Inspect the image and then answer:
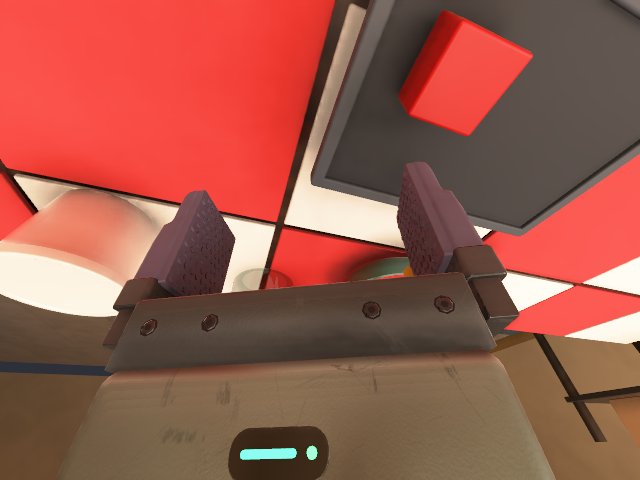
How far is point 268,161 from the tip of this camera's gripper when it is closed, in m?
0.109

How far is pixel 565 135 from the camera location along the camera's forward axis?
16.9cm

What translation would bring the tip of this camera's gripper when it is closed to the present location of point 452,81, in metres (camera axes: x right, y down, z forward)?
(0.068, -0.056, -0.015)

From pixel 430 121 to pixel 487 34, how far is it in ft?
0.123

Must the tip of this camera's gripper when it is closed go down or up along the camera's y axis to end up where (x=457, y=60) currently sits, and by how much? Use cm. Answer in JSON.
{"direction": "up", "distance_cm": 6.2}

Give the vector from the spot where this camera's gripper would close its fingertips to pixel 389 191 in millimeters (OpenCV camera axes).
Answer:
(64, -22, 73)

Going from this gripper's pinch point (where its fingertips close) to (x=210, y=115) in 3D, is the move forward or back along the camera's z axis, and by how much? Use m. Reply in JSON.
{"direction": "forward", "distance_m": 0.057}

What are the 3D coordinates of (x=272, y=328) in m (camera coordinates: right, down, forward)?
(-0.012, 0.023, 0.063)

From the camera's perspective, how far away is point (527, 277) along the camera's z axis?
1.255 ft

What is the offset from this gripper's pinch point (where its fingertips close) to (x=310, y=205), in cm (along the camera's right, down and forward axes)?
(-0.4, -1.8, 12.8)

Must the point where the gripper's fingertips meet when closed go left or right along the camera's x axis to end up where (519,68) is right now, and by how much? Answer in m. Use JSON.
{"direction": "right", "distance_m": 0.097}

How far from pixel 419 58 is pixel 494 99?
0.043 metres

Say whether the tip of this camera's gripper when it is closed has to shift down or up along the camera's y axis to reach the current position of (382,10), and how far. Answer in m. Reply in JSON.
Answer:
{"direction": "up", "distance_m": 0.090}

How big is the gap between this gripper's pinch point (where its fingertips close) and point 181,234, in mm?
61

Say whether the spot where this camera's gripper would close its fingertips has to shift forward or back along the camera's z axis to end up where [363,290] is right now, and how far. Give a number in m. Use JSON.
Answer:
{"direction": "back", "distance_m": 0.064}

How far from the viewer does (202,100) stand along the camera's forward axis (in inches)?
7.03

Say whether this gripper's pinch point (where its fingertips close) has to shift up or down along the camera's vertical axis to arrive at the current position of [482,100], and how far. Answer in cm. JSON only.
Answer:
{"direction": "up", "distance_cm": 5.1}

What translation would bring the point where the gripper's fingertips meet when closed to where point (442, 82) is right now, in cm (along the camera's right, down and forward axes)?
(6.4, -5.6, -1.5)

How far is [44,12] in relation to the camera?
141 mm
